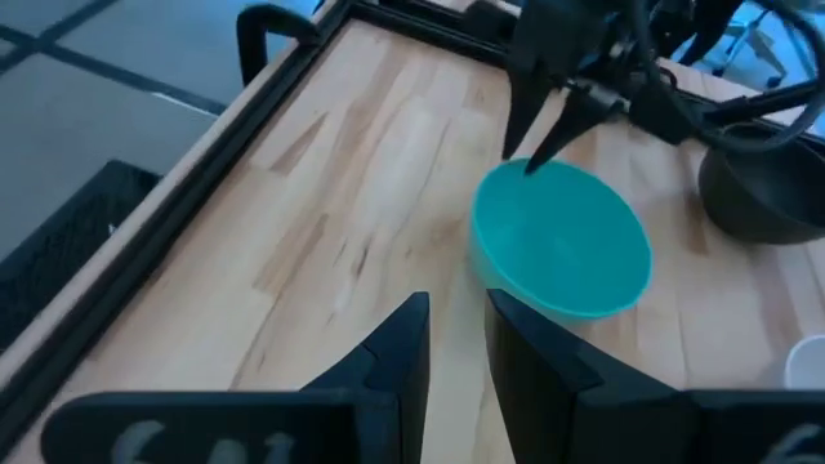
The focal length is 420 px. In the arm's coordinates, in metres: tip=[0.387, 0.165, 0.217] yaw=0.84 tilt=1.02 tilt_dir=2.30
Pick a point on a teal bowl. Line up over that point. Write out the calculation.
Teal bowl: pixel (560, 244)
Going straight down, the gripper lands at: (374, 463)
Offset right in the picture ≈ 0.160 m
Offset up in the picture ≈ 0.185 m
Picture right, in the arm's axes = (cos(yaw), sin(yaw)) = (cos(0.84), sin(0.84)) = (0.667, 0.745)
Picture up, in the arm's axes = (-sin(yaw), cos(yaw)) = (-0.745, 0.667)
Move = offset right × picture right + offset up × picture up = 0.160 × (0.667, 0.745) + 0.185 × (-0.745, 0.667) = (-0.031, 0.243) m
Goal = tip + move = (0.387, 0.165) + (-0.031, 0.243) = (0.356, 0.408) m
Length of the move = √((-0.031)² + 0.243²) = 0.245 m
Already lined up (within 0.02 m)? 0.245 ≥ 0.02, so no
